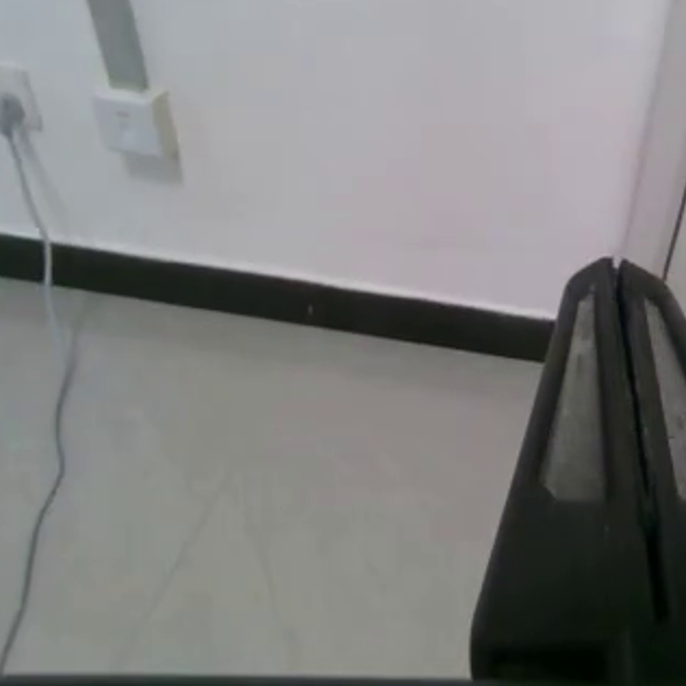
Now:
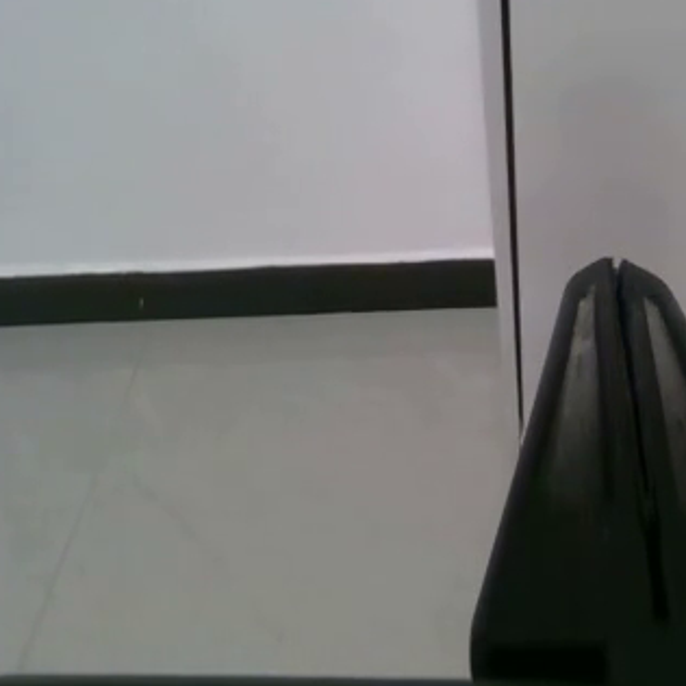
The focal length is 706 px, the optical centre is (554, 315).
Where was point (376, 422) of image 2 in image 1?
[485, 437]
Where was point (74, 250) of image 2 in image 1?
[280, 258]
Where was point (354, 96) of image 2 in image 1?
[531, 179]
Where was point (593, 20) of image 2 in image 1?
out of view
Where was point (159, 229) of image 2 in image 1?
[350, 253]
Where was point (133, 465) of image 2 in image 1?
[288, 432]
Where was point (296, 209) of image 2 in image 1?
[459, 257]
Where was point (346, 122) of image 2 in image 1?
[518, 197]
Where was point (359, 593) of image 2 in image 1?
[456, 565]
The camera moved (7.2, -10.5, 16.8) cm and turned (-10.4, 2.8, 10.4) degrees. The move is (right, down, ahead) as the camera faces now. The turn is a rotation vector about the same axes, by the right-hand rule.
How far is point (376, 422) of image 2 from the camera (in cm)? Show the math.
Same point in image 1: (485, 437)
Lens distortion: small
Corrected for the turn = (485, 437) rotated by (10.4, -2.8, -10.4) degrees = (463, 322)
Disparity in y = 322 - 422 = -100 px
Pixels from centre = 322 - 315 = 7 px
Depth = (focal length · move down - pixels from centre · move ahead) / disparity = (706 · (-10.5) - 7 · 16.8) / (-100) = (-7413 - 117.6) / (-100) = -7530.6 / (-100) = 75.3 cm
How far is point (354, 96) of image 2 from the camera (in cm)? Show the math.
Same point in image 1: (531, 179)
Lens distortion: small
Corrected for the turn = (531, 179) rotated by (10.4, -2.8, -10.4) degrees = (457, 50)
Disparity in x = 457 - 354 = 103 px
Pixels from centre = 457 - 554 = -97 px
Depth = (focal length · move right - pixels from centre · move ahead) / disparity = (706 · 7.2 - (-97) · 16.8) / 103 = (5083.2 - (-1629.6)) / 103 = 6712.8 / 103 = 65.2 cm
